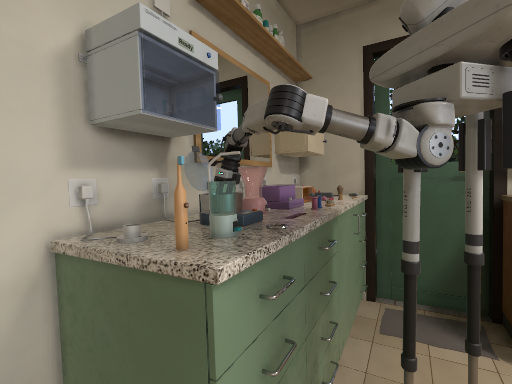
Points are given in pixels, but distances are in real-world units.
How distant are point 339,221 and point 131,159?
1.011 metres

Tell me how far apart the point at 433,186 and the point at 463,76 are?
5.736 ft

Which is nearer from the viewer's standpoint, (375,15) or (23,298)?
(23,298)

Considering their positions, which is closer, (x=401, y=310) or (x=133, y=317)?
(x=133, y=317)

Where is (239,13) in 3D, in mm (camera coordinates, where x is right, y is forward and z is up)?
(-84, 1387, 908)

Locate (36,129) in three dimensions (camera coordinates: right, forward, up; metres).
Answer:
(-0.589, 0.732, 0.168)

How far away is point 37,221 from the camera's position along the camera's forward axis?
733mm

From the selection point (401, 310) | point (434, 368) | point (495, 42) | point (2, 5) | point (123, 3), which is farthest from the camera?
point (401, 310)

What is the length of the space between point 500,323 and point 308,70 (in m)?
2.366

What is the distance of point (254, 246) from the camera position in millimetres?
622

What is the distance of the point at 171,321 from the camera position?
1.800ft

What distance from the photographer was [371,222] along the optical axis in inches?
87.09

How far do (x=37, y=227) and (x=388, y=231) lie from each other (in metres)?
2.260

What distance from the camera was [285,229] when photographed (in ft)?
2.689

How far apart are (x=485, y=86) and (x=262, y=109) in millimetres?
499

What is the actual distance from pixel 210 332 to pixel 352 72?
2.298 meters

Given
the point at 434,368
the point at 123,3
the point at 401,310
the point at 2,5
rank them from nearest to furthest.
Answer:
the point at 2,5, the point at 123,3, the point at 434,368, the point at 401,310

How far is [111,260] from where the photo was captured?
24.37 inches

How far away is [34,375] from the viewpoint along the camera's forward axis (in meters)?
0.725

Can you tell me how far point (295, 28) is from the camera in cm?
243.3

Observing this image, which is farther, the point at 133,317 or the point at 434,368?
the point at 434,368

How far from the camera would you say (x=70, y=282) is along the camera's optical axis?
0.730m

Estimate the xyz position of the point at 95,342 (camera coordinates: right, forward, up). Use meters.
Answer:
(-0.404, 0.687, -0.379)
